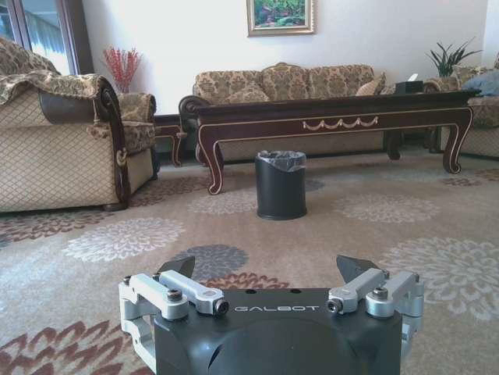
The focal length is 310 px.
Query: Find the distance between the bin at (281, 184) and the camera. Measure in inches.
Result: The camera is 49.9 inches from the bin at (281, 184).
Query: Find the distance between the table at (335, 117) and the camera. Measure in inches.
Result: The camera is 70.9 inches from the table at (335, 117).
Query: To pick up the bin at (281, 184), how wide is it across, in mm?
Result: Maybe 203 millimetres.
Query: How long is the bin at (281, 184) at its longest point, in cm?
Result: Approximately 29.6 centimetres.
